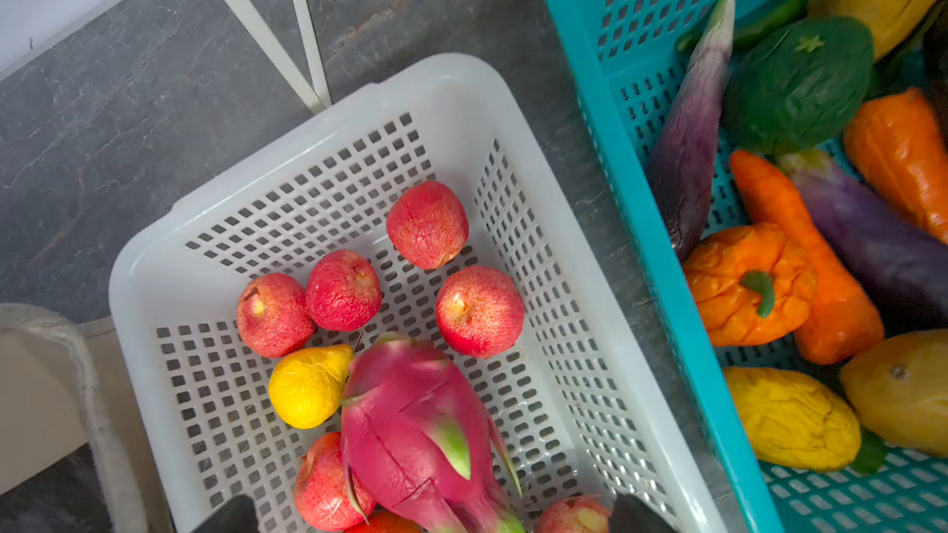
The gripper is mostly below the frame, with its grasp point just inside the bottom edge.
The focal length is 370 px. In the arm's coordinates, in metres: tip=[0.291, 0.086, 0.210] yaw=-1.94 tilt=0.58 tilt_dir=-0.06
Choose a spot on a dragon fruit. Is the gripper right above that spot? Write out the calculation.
Dragon fruit: at (414, 439)
Where the gripper would land: (467, 420)
Gap right in the image: about -0.027 m
Gap up in the image: about -0.007 m
Image right, in the arm's axes = (cos(yaw), sin(yaw)) = (cos(-1.94), sin(-1.94)) = (-0.361, -0.933)
Image up, in the arm's axes = (-sin(yaw), cos(yaw)) = (0.933, -0.361)
Move = gap right * image right + gap up * image up = -0.027 * (-0.361, -0.933) + (-0.007) * (0.933, -0.361) = (0.003, 0.028) m
Goal = tip + move = (0.291, 0.086) + (0.003, 0.028) = (0.294, 0.114) m
Length of the move = sqrt(0.003^2 + 0.028^2) = 0.028 m
Lined up (within 0.02 m)? 0.028 >= 0.02, so no
